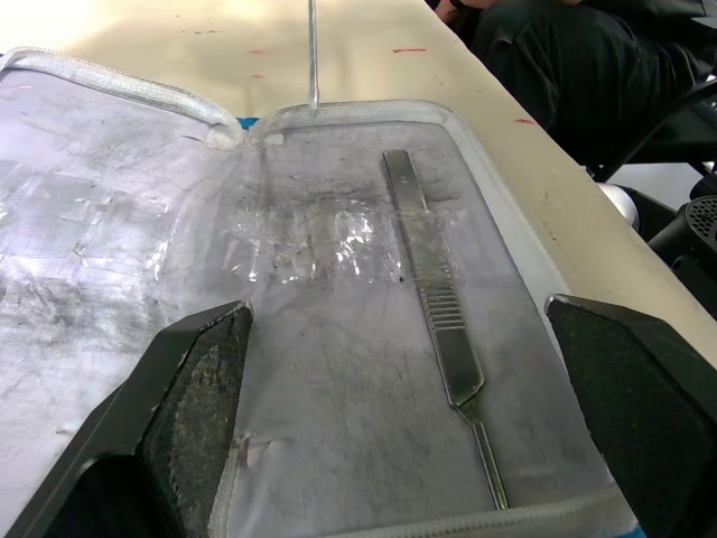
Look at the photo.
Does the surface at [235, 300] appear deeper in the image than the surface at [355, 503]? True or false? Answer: True
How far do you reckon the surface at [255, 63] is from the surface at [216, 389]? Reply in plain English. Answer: They're about 19.9 centimetres apart.
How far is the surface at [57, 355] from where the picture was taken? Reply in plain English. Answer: 8.6 centimetres.
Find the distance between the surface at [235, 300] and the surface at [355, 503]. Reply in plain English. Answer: roughly 5.2 centimetres
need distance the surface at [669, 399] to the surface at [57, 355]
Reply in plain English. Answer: About 10.6 centimetres apart.
